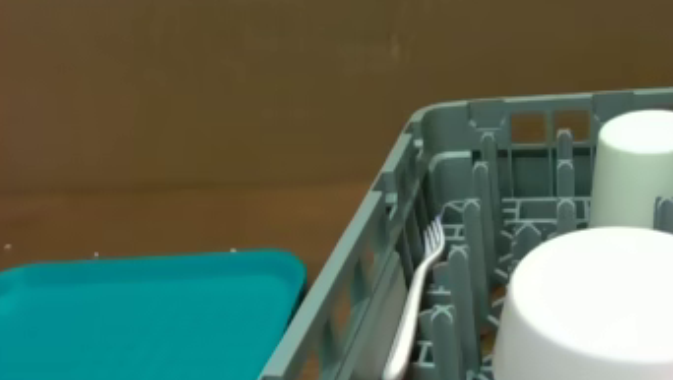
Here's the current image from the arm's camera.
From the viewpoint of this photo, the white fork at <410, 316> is 37.2 cm away.
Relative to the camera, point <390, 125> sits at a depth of 63.0 cm.
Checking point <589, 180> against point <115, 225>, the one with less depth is point <589, 180>.
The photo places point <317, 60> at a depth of 62.2 cm.
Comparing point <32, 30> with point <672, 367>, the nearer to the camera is point <672, 367>.
